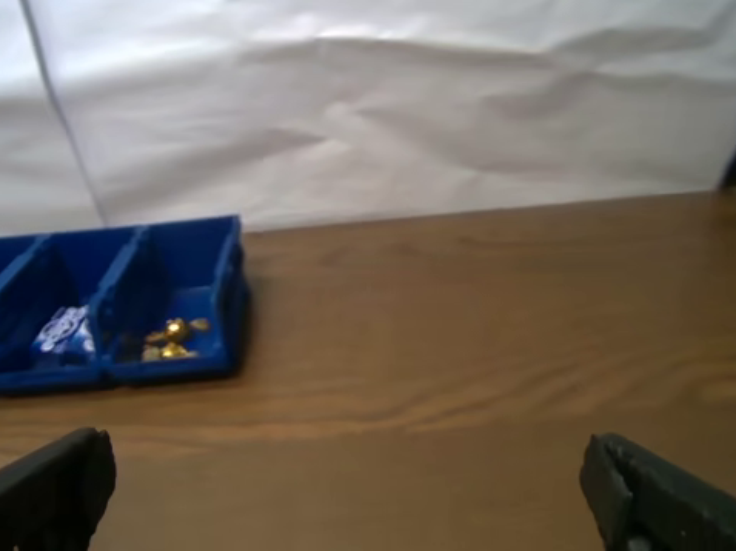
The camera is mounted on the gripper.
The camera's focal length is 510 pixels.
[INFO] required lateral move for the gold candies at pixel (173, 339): left
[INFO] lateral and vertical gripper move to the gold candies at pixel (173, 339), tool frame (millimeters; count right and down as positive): (-168, 191)
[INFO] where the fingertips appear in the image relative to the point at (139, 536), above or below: above
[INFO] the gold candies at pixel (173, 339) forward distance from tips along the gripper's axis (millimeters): 299
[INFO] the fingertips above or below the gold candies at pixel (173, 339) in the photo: below
